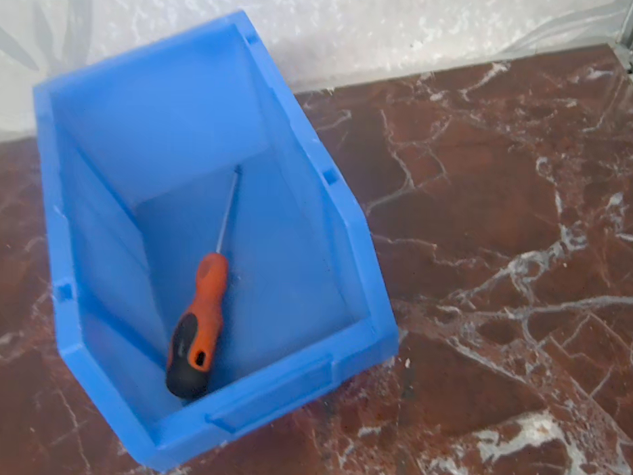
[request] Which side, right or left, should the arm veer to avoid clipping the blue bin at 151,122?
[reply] right
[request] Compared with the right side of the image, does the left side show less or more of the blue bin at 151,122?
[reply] more
